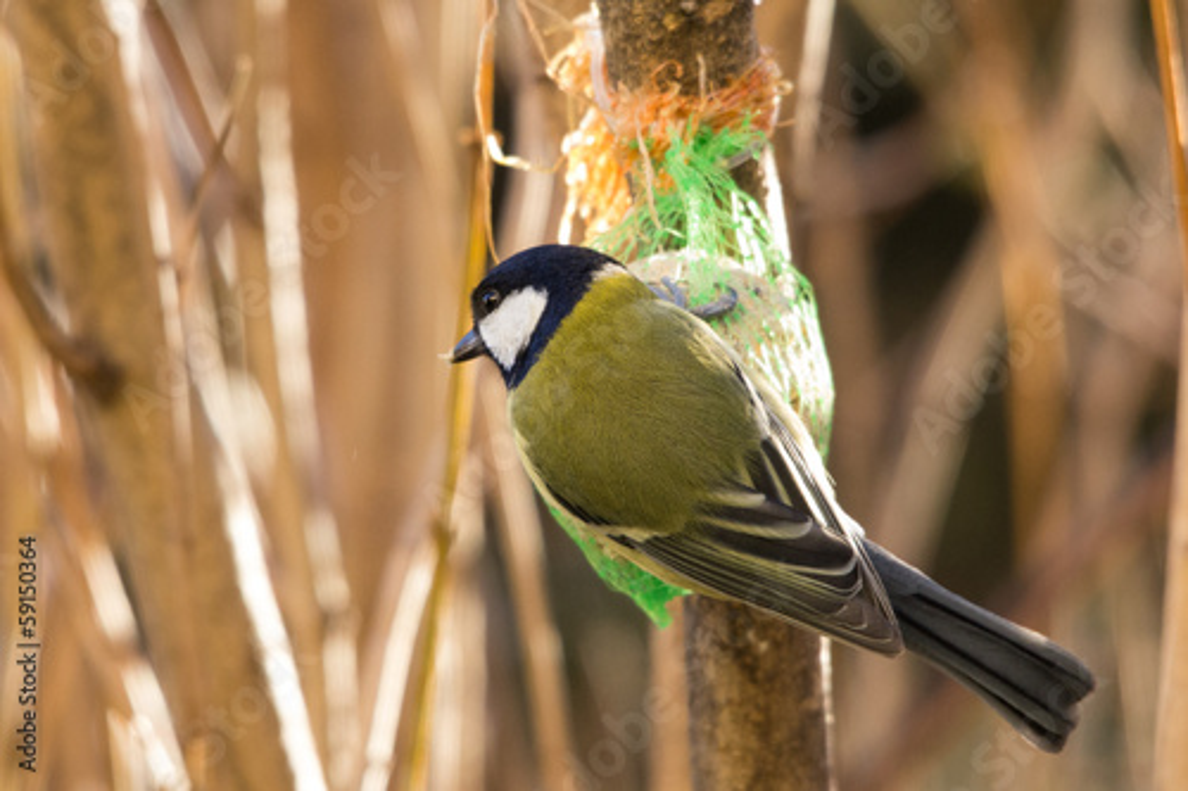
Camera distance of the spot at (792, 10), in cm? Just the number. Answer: 42.8
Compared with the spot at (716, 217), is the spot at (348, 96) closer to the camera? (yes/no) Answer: No.
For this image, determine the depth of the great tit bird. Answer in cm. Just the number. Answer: 35.9
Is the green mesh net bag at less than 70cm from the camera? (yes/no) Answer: Yes.
